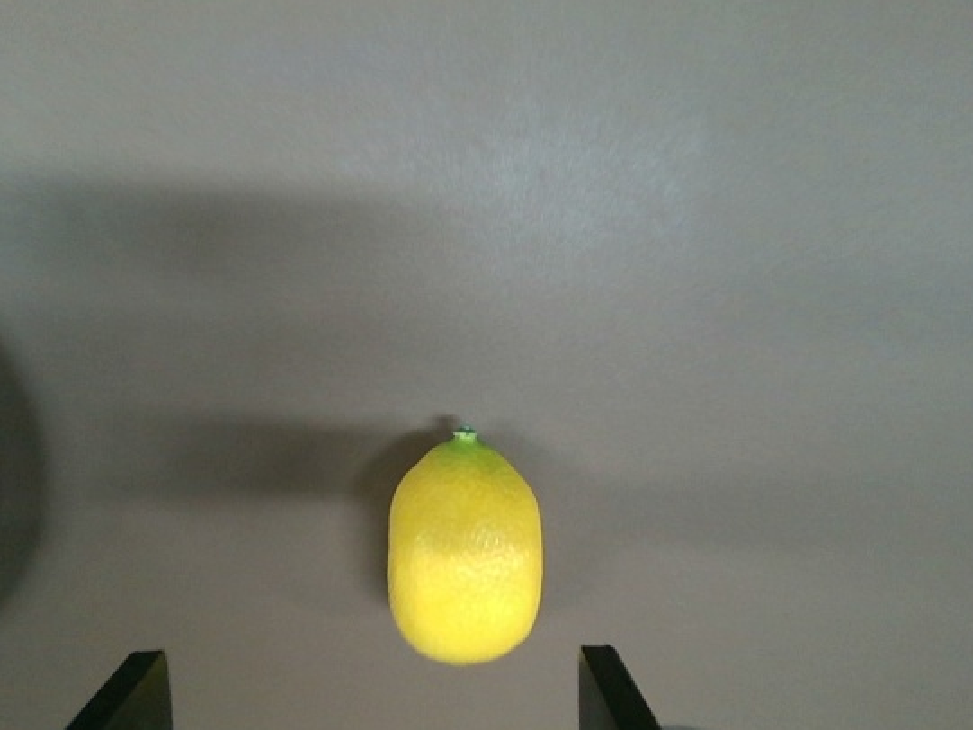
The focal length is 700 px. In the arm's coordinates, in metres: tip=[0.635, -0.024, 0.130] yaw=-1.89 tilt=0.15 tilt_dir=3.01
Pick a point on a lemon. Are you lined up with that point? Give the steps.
Lemon: pixel (464, 549)
Spot straight below the gripper: (383, 466)
Error right in the image ≈ 0.029 m
Error up in the image ≈ -0.011 m
Image right, in the arm's axes = (cos(yaw), sin(yaw)) = (cos(-1.89), sin(-1.89)) = (-0.314, -0.949)
Image up, in the arm's axes = (-sin(yaw), cos(yaw)) = (0.949, -0.314)
Move = error right · image right + error up · image up = 0.029 · (-0.314, -0.949) + (-0.011) · (0.949, -0.314) = (-0.020, -0.024) m
Goal = tip + move = (0.635, -0.024) + (-0.020, -0.024) = (0.615, -0.048) m
Length of the move = √((-0.020)² + (-0.024)²) = 0.031 m
Lined up (within 0.02 m)? 0.031 ≥ 0.02, so no
